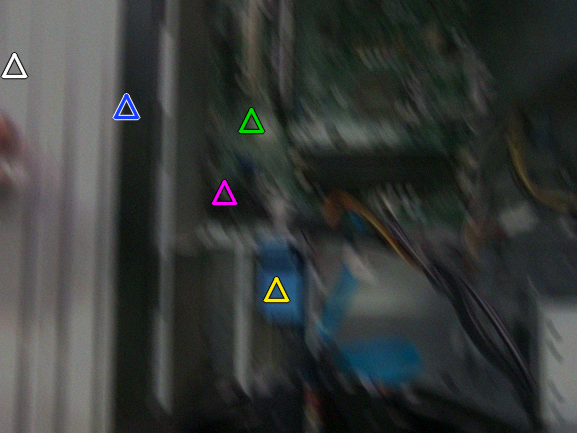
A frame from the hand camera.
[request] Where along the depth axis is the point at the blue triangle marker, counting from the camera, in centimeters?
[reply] roughly 18.4 centimeters
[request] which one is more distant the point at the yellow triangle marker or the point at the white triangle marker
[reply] the point at the white triangle marker
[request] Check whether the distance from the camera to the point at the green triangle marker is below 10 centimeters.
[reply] no
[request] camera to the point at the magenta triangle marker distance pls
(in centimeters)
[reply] roughly 33.7 centimeters
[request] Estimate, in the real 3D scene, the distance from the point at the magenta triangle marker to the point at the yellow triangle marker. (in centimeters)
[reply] roughly 16.7 centimeters
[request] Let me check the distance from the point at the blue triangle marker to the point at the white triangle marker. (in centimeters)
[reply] roughly 30.5 centimeters
